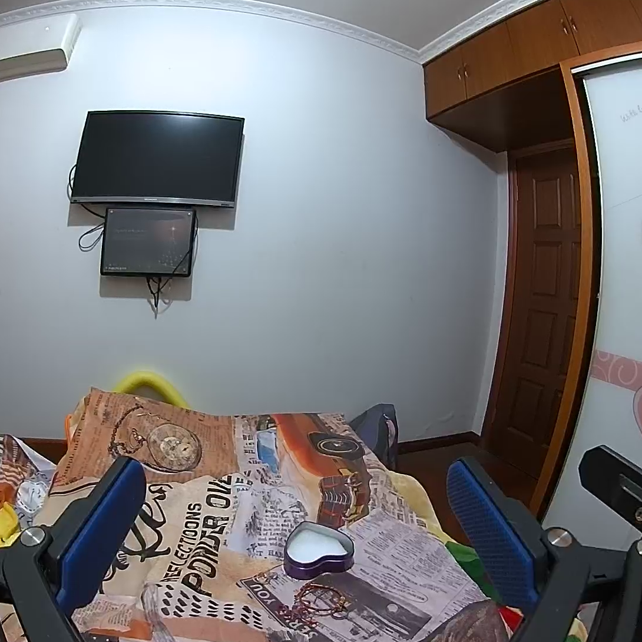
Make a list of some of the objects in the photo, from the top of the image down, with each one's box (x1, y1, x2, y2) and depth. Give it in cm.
- brown wooden door: [424, 47, 466, 118]; 148.4 cm
- black wall-mounted television: [71, 111, 244, 208]; 125.5 cm
- brown wooden door: [484, 148, 581, 477]; 172.7 cm
- small black monitor: [101, 207, 196, 277]; 135.4 cm
- purple heart-shaped tin: [284, 521, 355, 580]; 47.5 cm

